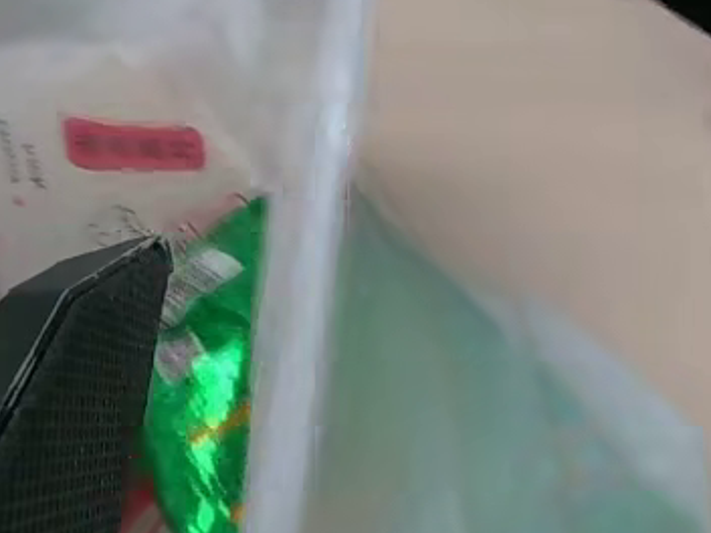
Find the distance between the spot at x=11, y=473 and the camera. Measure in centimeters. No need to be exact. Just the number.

6

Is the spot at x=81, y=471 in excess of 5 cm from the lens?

yes

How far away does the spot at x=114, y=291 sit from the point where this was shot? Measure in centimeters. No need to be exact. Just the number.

9

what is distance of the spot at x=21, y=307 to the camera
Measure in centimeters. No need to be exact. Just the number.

8

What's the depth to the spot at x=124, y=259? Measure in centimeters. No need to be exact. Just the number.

9

